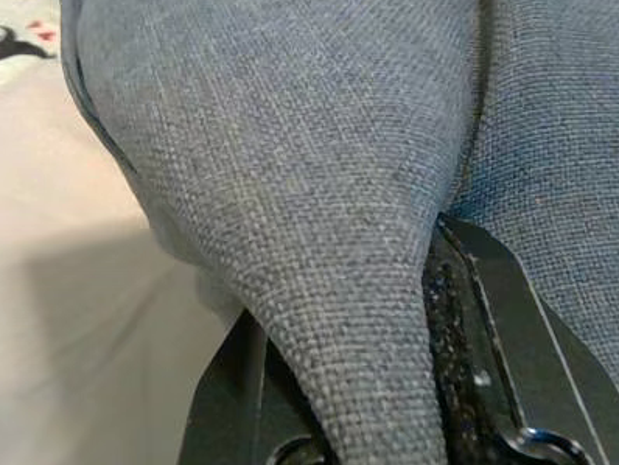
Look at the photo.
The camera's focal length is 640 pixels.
- how much further is the spot at pixel (198, 19) than the spot at pixel (588, 356) from the cam
(Unit: cm) Leave out the unit.
= 3.0
- how much further is the spot at pixel (484, 207) than the spot at pixel (372, 167) from the cam
(Unit: cm) Leave out the unit.
= 2.7
- how much further is the spot at pixel (574, 199) than the spot at pixel (297, 333) from the cam
(Unit: cm) Leave out the unit.
= 3.5
- How far does the spot at pixel (467, 290) lie from the point of view of this shot? (Unit: cm) Leave out the unit.
= 7.3
- Quick check: how far is the spot at pixel (588, 356) from the spot at pixel (198, 19)? (Unit: cm) Leave out the unit.
= 7.2
- For the log: distance between the spot at pixel (484, 207) and the spot at pixel (467, 290)? (Unit: cm) Leave out the unit.
= 3.4
- Report the point-to-point distance between the spot at pixel (297, 333) and the spot at pixel (372, 167). (Unit: cm) Leave out the unit.
= 2.3
